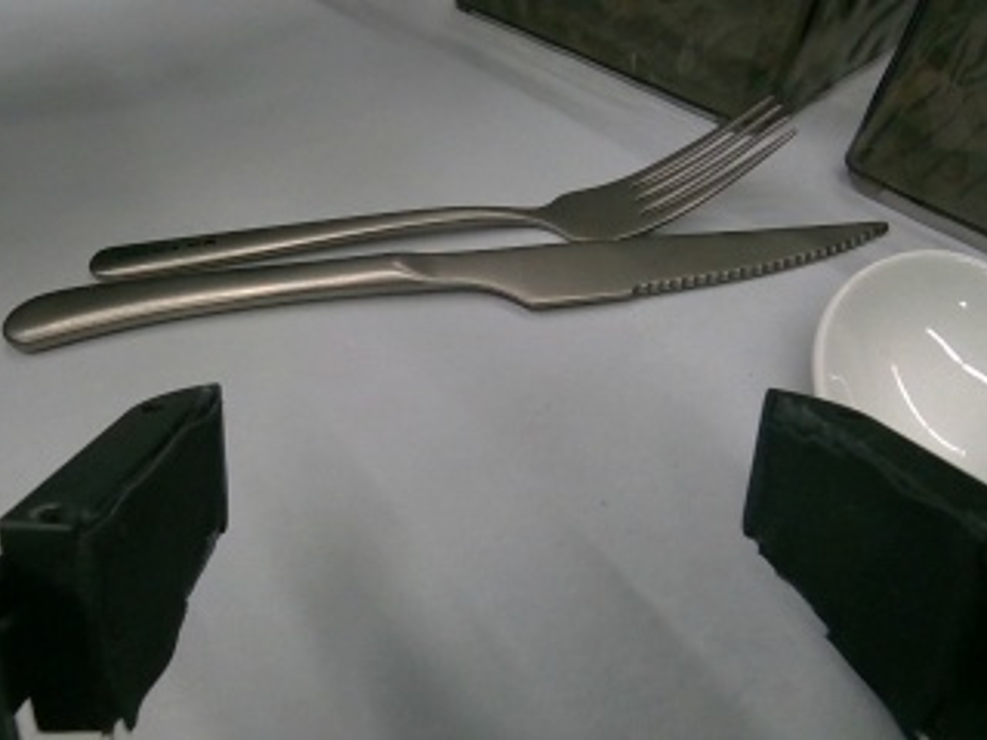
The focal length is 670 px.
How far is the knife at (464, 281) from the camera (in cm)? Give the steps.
Real span ≈ 21.7 cm
Edges: (6, 318), (842, 251)
Span in pixels = √((842 - 6)² + (318 - 251)²) = 839 px
Depth = focal length × real span / span in pixels = 670 × 21.7 / 839 = 17.3 cm
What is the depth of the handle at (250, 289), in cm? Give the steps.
Real span ≈ 11.1 cm
Edges: (3, 327), (418, 264)
Span in pixels = √((418 - 3)² + (327 - 264)²) = 420 px
Depth = focal length × real span / span in pixels = 670 × 11.1 / 420 = 17.7 cm
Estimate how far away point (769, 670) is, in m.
0.110
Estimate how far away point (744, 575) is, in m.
0.120
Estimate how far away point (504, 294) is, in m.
0.168
